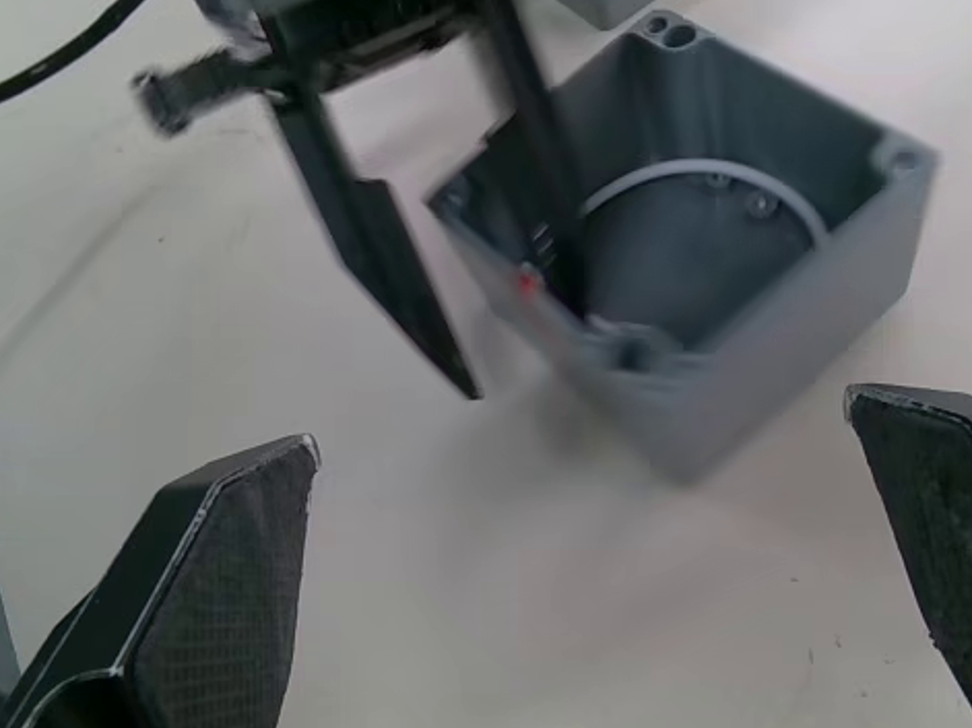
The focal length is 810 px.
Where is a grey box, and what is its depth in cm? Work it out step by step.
Position in the image: (791, 229)
Endpoints: (564, 87), (839, 351)
Size in pixels = √((839 − 564)² + (351 − 87)²) = 381 px
Real size ≈ 8.5 cm
Distance from the camera = focal length × real size / size in pixels = 810 × 8.5 / 381 = 18.1 cm
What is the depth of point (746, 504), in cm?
16.6
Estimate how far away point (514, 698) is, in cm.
15.4
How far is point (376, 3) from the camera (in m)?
0.144
